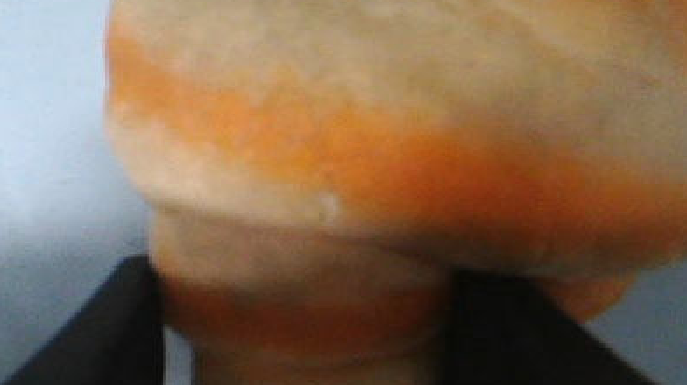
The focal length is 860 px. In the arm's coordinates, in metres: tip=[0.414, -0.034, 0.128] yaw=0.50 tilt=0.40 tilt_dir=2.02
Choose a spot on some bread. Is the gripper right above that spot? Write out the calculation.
Bread: pixel (412, 51)
Where the gripper would land: (316, 314)
Offset right in the picture ≈ 0.010 m
Offset up in the picture ≈ 0.033 m
Picture right, in the arm's axes = (cos(yaw), sin(yaw)) = (cos(0.50), sin(0.50)) = (0.878, 0.479)
Picture up, in the arm's axes = (-sin(yaw), cos(yaw)) = (-0.479, 0.878)
Move = offset right × picture right + offset up × picture up = 0.010 × (0.878, 0.479) + 0.033 × (-0.479, 0.878) = (-0.007, 0.034) m
Target = tip + move = (0.414, -0.034) + (-0.007, 0.034) = (0.407, 0.000) m
Length of the move = √((-0.007)² + 0.034²) = 0.035 m
Lined up (within 0.02 m)? 0.035 ≥ 0.02, so no
